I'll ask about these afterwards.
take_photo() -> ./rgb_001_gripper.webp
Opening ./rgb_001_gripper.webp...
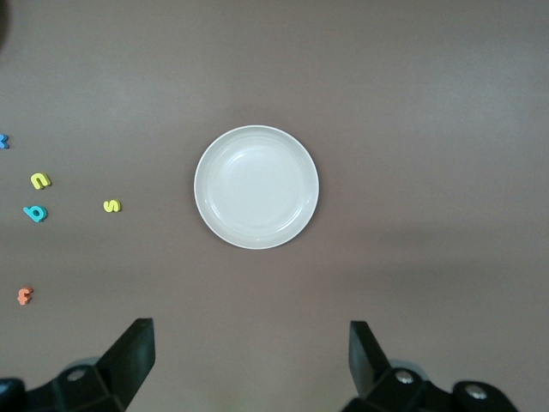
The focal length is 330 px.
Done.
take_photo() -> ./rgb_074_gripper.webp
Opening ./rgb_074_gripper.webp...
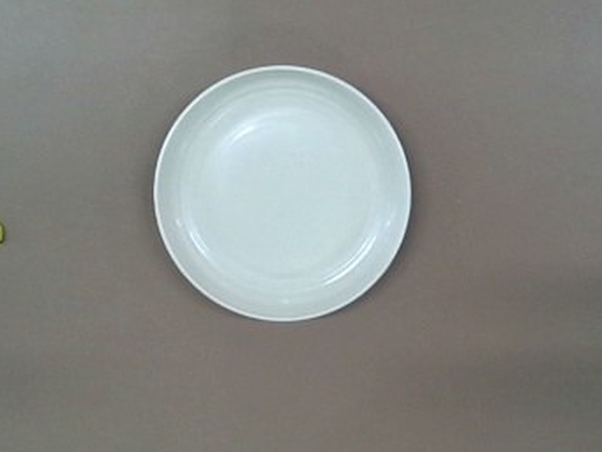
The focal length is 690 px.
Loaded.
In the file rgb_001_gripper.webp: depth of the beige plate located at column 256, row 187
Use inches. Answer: 21.4in
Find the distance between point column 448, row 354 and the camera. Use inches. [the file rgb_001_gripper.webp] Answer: 23.6in
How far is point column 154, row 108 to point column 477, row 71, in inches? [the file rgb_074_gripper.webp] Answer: 10.1in
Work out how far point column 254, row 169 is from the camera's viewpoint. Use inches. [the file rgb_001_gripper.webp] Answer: 21.2in
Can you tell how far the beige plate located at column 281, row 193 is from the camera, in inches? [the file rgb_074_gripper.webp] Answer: 21.5in
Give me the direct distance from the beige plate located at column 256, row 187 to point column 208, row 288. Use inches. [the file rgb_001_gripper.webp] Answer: 7.9in
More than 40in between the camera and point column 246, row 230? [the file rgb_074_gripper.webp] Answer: no
